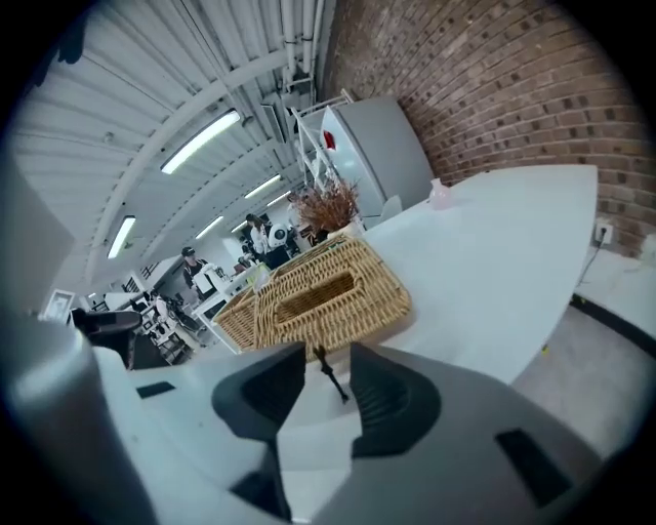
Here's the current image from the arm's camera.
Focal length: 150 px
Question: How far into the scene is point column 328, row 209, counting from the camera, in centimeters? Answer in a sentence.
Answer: The distance from the camera to point column 328, row 209 is 40.2 centimeters.

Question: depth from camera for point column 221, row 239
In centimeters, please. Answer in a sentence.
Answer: Point column 221, row 239 has a depth from the camera of 406.2 centimeters.

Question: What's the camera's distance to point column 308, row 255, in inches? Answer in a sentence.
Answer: The camera sees point column 308, row 255 at a depth of 13.2 inches.

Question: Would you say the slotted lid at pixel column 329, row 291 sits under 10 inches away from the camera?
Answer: Yes

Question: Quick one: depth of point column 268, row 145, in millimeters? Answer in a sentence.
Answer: Relative to the camera, point column 268, row 145 sits at a depth of 2746 millimeters.

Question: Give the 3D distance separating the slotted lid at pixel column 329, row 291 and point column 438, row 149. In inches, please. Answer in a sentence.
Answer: The distance separating the slotted lid at pixel column 329, row 291 and point column 438, row 149 is roughly 53.5 inches.

